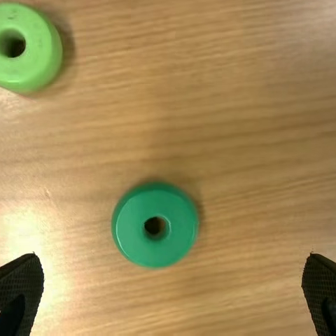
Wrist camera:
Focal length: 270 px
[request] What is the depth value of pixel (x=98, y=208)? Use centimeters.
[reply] Approx. 19.2 cm.
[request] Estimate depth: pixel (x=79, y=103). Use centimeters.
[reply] Approx. 18.8 cm.
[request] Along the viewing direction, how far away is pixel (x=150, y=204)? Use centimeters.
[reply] Approx. 17.5 cm.
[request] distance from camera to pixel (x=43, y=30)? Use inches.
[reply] Approx. 6.5 in.
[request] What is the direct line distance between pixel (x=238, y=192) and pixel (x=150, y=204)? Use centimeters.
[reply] Approx. 6.8 cm.
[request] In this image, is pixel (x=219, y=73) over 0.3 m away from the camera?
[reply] No.
